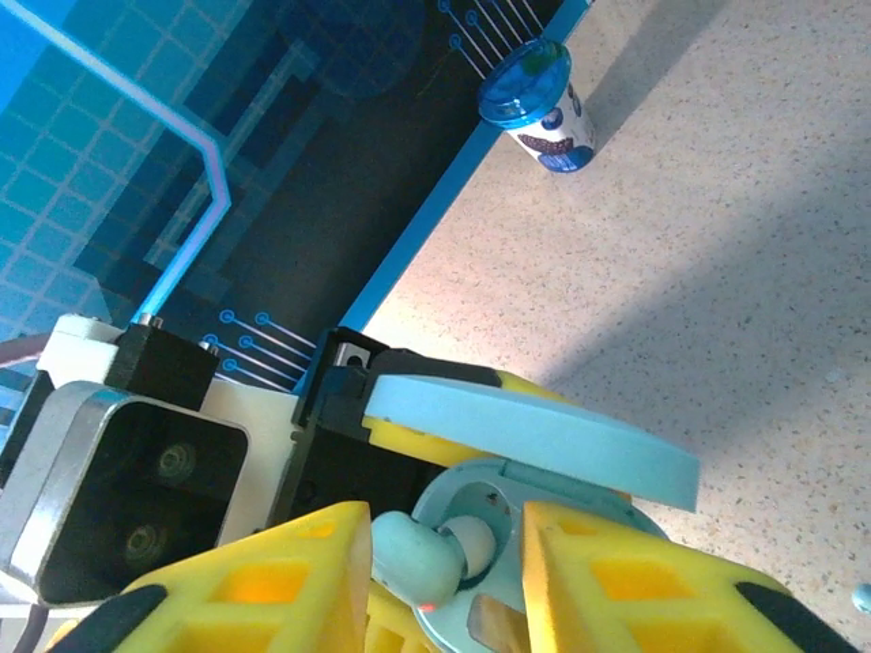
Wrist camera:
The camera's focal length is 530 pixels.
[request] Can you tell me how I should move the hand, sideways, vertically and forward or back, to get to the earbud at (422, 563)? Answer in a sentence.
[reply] Go 0.4 centimeters left, 0.3 centimeters down and 0.4 centimeters back.
